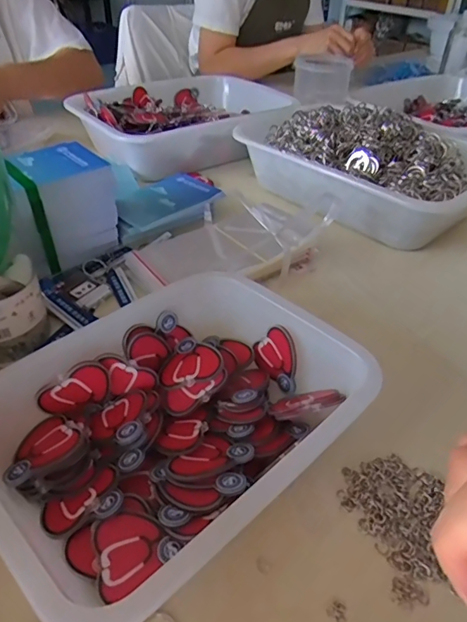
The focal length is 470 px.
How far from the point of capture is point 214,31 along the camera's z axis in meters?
1.079

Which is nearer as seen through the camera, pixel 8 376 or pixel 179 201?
pixel 8 376

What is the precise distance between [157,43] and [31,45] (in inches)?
28.02

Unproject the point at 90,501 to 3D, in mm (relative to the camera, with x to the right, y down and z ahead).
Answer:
(-87, 117, 286)

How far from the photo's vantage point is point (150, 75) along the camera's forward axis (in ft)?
4.773

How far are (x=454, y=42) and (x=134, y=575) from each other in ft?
4.043

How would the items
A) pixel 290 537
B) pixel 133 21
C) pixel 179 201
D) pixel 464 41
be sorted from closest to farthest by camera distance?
pixel 290 537 → pixel 179 201 → pixel 464 41 → pixel 133 21

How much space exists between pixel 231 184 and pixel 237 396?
43.6 cm

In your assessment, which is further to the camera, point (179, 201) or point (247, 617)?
point (179, 201)

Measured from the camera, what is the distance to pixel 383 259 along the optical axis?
54.6cm

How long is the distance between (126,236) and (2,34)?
1.856 ft

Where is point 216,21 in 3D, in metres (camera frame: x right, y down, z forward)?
(-0.040, -0.682, 1.100)

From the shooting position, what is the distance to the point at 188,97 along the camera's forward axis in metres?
0.857

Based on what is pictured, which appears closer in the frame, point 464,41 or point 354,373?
point 354,373

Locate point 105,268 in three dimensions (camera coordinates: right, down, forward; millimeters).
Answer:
(-140, -46, 508)

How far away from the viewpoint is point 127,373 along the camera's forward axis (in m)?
0.352

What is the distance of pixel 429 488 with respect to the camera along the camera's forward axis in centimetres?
31.9

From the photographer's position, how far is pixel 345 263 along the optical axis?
20.93 inches

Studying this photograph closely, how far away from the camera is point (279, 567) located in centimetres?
28.1

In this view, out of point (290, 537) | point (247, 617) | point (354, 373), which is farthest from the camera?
point (354, 373)

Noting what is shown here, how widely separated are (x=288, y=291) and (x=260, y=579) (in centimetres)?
28.7

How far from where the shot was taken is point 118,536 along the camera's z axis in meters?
0.274

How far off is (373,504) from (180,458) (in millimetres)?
131
